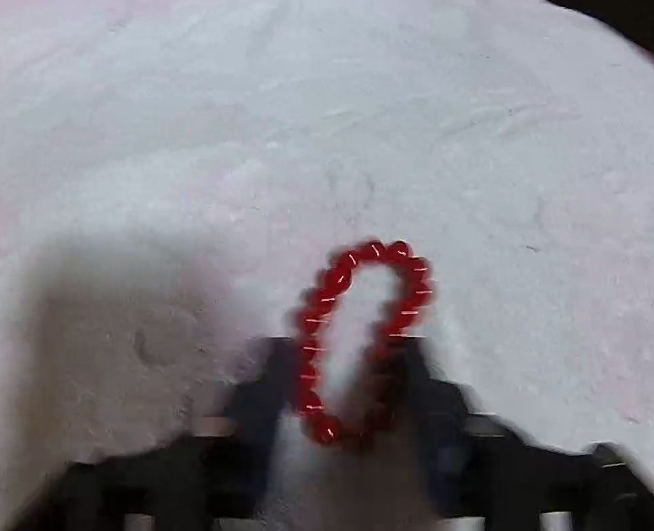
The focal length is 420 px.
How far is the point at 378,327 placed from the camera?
13.6 centimetres

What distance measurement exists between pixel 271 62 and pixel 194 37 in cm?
8.6

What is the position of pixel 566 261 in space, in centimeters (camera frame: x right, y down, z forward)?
(10.3, -0.1, 15.6)

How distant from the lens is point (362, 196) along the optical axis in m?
0.171

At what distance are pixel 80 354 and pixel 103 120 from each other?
5.73 inches

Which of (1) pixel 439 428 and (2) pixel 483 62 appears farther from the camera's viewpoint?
(2) pixel 483 62

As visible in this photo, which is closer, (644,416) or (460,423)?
(460,423)

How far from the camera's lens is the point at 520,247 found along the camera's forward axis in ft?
0.522

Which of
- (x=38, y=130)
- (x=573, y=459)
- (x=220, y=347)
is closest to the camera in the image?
(x=573, y=459)

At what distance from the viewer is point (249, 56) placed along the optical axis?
248 millimetres

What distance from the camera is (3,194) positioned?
16.9 centimetres

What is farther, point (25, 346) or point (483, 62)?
point (483, 62)

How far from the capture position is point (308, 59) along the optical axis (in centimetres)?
24.6

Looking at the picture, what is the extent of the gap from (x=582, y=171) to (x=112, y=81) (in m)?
0.301

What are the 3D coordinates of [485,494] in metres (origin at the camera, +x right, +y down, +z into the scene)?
(0.028, 0.042, 0.062)

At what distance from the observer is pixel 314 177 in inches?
6.92

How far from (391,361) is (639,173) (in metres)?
0.213

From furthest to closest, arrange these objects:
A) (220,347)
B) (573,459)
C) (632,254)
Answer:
(632,254), (220,347), (573,459)

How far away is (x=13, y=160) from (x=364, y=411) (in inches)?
9.08

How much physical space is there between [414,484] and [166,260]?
11.6 cm

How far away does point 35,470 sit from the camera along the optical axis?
100 millimetres

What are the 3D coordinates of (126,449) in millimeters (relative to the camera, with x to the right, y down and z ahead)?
(-63, 58, 109)

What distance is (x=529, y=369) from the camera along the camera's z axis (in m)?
0.128
